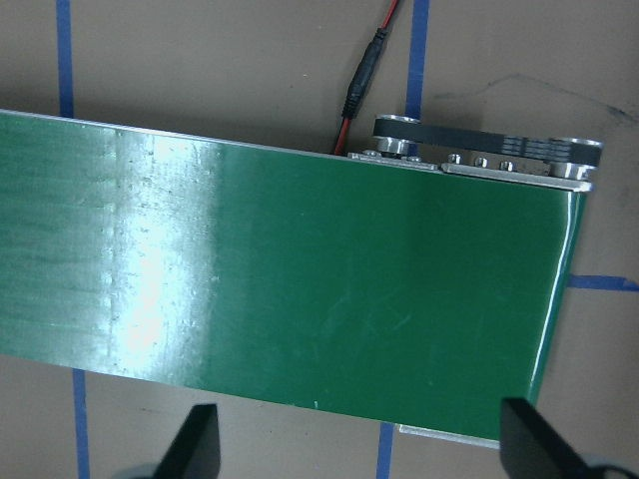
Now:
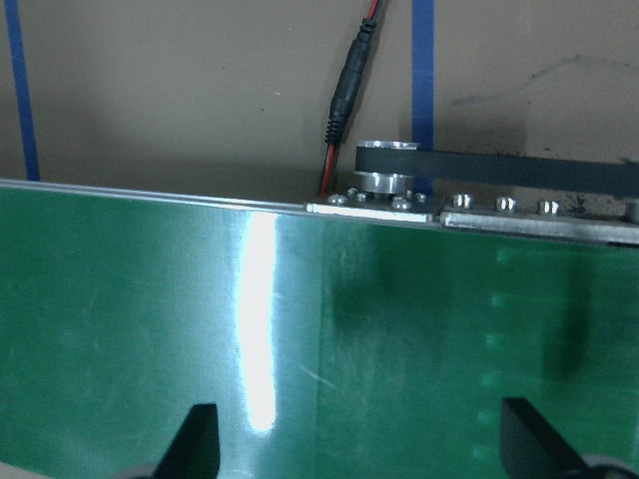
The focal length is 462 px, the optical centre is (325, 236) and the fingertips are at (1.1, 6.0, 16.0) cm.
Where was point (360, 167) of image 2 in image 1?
[379, 133]
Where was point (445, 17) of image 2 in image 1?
[434, 36]
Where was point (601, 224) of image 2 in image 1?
[537, 175]
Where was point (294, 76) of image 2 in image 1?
[319, 63]
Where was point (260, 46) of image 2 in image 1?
[294, 37]
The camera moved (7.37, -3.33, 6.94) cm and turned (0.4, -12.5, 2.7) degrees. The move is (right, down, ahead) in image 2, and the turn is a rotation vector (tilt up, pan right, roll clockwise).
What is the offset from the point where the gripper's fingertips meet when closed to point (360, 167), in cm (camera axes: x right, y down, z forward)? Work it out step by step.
In image 1: (379, 133)
Lens distortion: small
Without the rotation = (379, 133) rotated by (-0.4, 12.5, -2.7) degrees = (480, 126)
Shift in x = 480 − 360 = 120 px
Pixels from centre = 480 − 325 = 155 px
Depth = (focal length × move right − pixels from centre × move ahead) ÷ shift = (462 × 7.37 − 155 × 6.94) ÷ 120 = (3404.94 − 1075.7) ÷ 120 = 2329.24 ÷ 120 = 19.4 cm
Right of the camera = (x − centre x) × depth ÷ focal length = (360 − 325) × 19.4 ÷ 462 = 1.5 cm
Down from the camera = (y − centre y) × depth ÷ focal length = (167 − 236) × 19.4 ÷ 462 = -2.9 cm
Offset = (right, down, depth) − fingertips = (1.5, -2.9, 19.4) − (1.1, 6.0, 16.0) = (0.4, -8.9, 3.4) cm
Between the fingers? no
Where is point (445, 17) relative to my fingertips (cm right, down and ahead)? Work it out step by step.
In image 1: (434, 36)
Lens distortion: small
Without the rotation = (434, 36) rotated by (-0.4, 12.5, -2.7) degrees = (537, 17)
Shift in x = 537 − 445 = 92 px
Pixels from centre = 537 − 325 = 212 px
Depth = (focal length × move right − pixels from centre × move ahead) ÷ shift = (462 × 7.37 − 212 × 6.94) ÷ 92 = (3404.94 − 1471.28) ÷ 92 = 1933.66 ÷ 92 = 21.0 cm
Right of the camera = (x − centre x) × depth ÷ focal length = (445 − 325) × 21.0 ÷ 462 = 5.5 cm
Down from the camera = (y − centre y) × depth ÷ focal length = (17 − 236) × 21.0 ÷ 462 = -10.0 cm
Offset = (right, down, depth) − fingertips = (5.5, -10.0, 21.0) − (1.1, 6.0, 16.0) = (4.4, -16.0, 5.0) cm
Between the fingers? no
